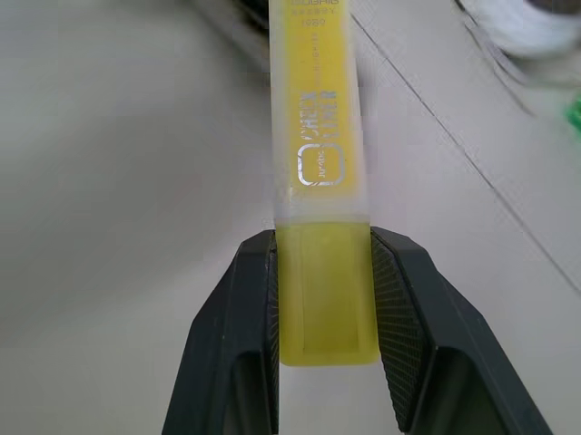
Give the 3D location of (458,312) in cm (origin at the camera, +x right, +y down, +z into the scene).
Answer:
(3.0, 1.7, 6.2)

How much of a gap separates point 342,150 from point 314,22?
42mm

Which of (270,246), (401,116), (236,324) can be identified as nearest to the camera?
(236,324)

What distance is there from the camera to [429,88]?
0.287m

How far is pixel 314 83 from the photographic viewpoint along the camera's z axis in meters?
0.100

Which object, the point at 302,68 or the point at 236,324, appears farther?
the point at 302,68

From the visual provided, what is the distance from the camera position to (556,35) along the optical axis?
0.302m

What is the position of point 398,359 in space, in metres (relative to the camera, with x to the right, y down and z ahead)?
(0.022, 0.028, 0.070)

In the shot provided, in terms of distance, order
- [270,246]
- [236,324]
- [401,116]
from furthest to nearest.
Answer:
1. [401,116]
2. [270,246]
3. [236,324]

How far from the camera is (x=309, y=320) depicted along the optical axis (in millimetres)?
85

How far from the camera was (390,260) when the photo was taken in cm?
7.4

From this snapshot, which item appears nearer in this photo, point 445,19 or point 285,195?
point 285,195

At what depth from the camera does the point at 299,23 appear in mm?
105

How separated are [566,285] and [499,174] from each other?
0.309 ft

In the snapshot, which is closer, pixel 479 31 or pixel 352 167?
pixel 352 167

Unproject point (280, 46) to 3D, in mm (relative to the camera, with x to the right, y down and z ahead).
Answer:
(-2, -50, 104)

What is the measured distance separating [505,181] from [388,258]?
25.2 cm

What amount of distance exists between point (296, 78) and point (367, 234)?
0.048 m

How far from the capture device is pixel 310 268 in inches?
3.42

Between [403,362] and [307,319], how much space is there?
0.082 ft

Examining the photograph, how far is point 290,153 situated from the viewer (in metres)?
0.095

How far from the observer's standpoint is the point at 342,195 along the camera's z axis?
91 mm

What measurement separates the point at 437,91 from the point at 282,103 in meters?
0.237
